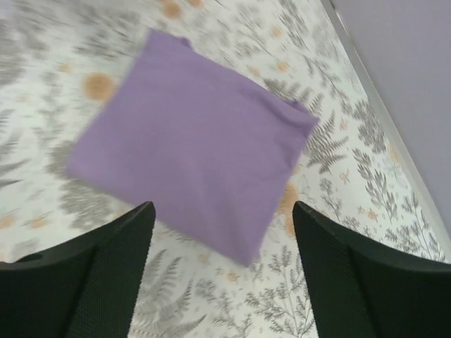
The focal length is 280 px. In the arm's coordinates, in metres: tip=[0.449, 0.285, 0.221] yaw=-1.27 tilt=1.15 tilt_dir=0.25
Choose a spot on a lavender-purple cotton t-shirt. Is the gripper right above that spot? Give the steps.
Lavender-purple cotton t-shirt: pixel (192, 139)
Going straight down, the gripper lands at: (207, 231)
Error right in the image ~ -0.023 m
Error up in the image ~ 0.119 m
Image right, in the arm's axes = (cos(yaw), sin(yaw)) = (cos(-1.27), sin(-1.27)) = (0.296, -0.955)
Image up, in the arm's axes = (-sin(yaw), cos(yaw)) = (0.955, 0.296)
Move = error right * image right + error up * image up = -0.023 * (0.296, -0.955) + 0.119 * (0.955, 0.296) = (0.107, 0.057) m
Goal = tip + move = (0.449, 0.285) + (0.107, 0.057) = (0.556, 0.342) m
Length of the move = sqrt(0.107**2 + 0.057**2) = 0.121 m
Lined up (within 0.02 m)? 0.121 >= 0.02, so no
